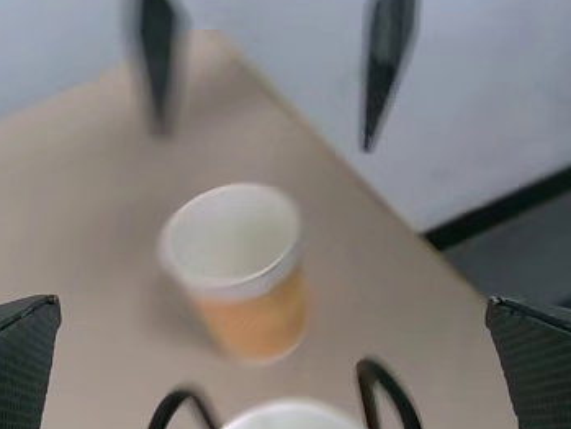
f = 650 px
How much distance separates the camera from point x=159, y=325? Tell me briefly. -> Approximately 39.5 cm.
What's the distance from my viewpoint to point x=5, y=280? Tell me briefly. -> Depth: 44.8 cm.
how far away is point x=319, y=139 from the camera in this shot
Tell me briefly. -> It's roughly 50.2 cm from the lens.
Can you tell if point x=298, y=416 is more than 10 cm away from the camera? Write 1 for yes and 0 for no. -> 1
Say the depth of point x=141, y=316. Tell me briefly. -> That's 40.1 cm.
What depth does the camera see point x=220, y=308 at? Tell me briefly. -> I'd say 32.1 cm.
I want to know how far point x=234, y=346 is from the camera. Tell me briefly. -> 36.1 cm or so.
